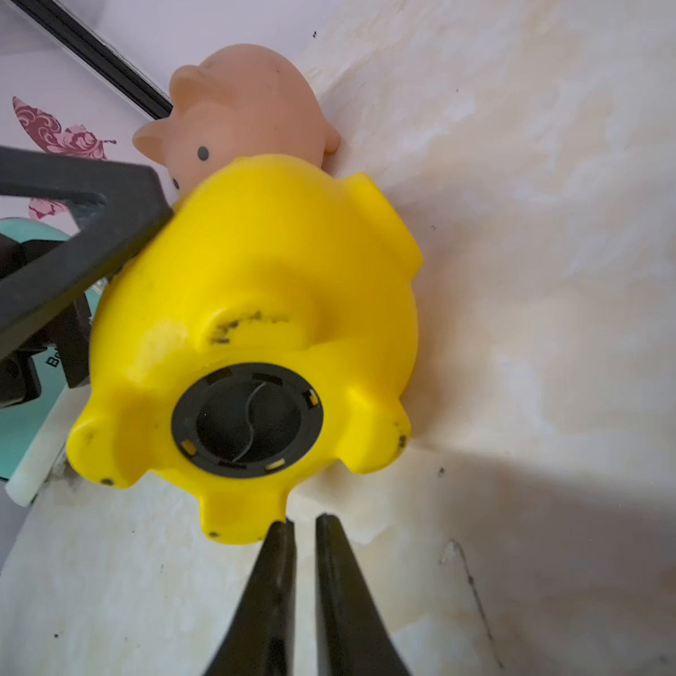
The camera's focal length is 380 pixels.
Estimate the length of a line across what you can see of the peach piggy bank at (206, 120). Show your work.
Real size: about 12.0 cm
Endpoints: (133, 137), (315, 97)
Size in pixels = sqrt((315 - 133)^2 + (137 - 97)^2) = 186 px
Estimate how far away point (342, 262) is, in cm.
10.0
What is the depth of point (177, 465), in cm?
11.3
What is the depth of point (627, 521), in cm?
9.0
